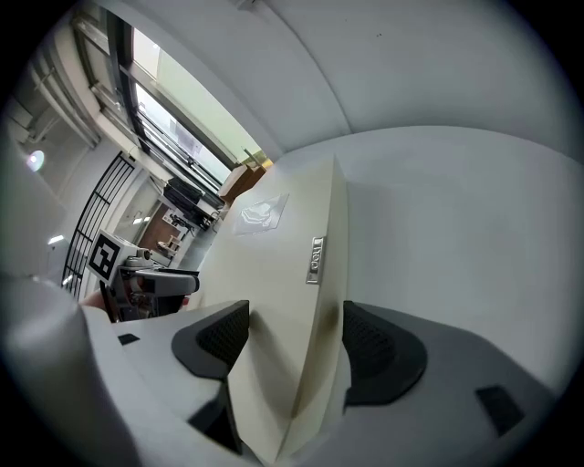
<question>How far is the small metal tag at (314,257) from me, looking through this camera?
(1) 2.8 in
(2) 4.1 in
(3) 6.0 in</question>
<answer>(2)</answer>
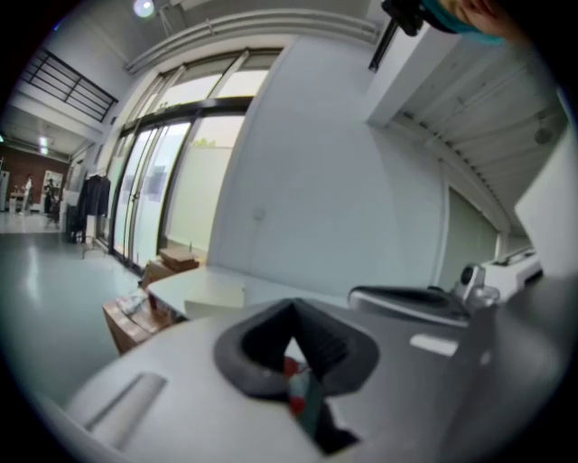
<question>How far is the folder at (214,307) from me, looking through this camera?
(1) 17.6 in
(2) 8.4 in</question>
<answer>(1)</answer>
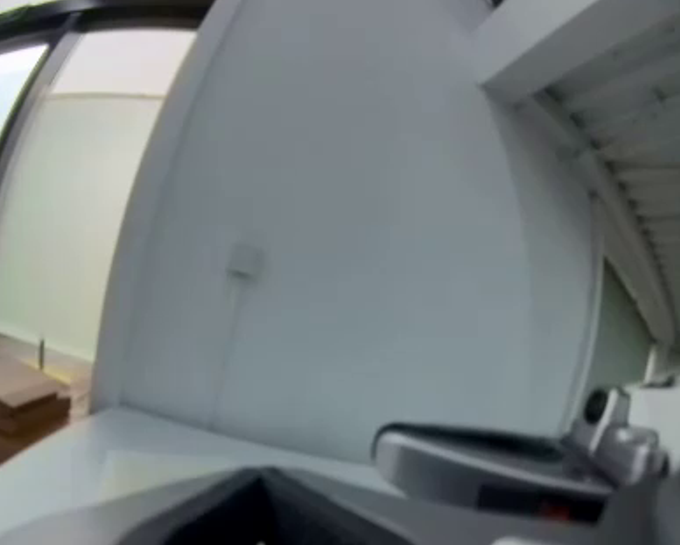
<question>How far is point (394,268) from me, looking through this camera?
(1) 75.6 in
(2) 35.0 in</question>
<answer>(2)</answer>
